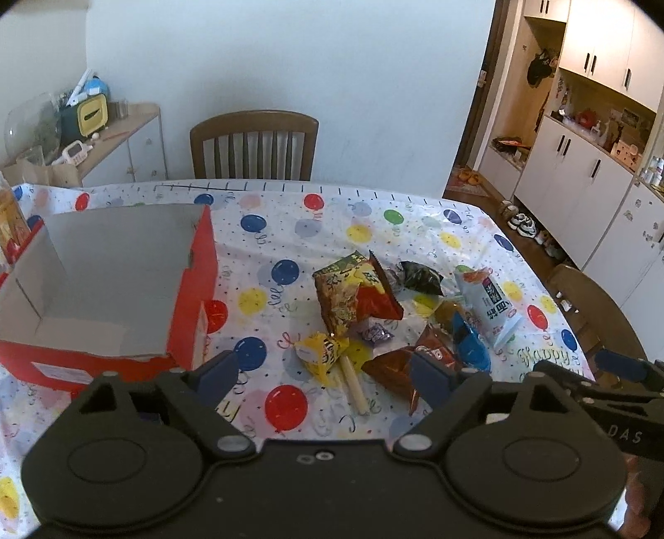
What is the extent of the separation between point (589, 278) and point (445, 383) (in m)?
0.659

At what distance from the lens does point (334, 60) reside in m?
0.925

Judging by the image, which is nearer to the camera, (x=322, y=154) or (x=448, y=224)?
(x=448, y=224)

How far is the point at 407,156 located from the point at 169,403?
1.357 m

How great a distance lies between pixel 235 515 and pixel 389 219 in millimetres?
563

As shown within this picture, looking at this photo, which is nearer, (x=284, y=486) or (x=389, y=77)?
(x=284, y=486)

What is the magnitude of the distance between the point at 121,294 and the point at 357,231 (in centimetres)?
38.6

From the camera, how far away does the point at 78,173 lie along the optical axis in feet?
1.784

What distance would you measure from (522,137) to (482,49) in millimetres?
2039

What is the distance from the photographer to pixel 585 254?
154.6 centimetres

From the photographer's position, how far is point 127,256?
373 millimetres

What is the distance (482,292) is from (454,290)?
0.179 feet

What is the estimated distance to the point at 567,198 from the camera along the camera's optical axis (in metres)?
1.660

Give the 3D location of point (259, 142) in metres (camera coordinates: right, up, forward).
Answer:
(-0.239, 0.502, 1.012)

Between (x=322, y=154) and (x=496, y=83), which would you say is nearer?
(x=322, y=154)

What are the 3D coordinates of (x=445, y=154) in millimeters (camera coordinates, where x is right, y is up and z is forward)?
(536, 574, 1238)

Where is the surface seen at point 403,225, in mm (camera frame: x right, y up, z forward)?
(143, 106, 557)

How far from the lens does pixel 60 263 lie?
0.351 metres

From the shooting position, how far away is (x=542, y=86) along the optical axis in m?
1.939

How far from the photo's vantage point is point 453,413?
0.070 meters

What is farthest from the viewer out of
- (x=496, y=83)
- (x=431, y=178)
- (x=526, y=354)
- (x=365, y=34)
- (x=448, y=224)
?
(x=496, y=83)

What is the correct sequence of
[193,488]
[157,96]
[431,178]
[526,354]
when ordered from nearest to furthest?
[193,488], [526,354], [157,96], [431,178]

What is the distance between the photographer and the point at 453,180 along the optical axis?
2.632 m
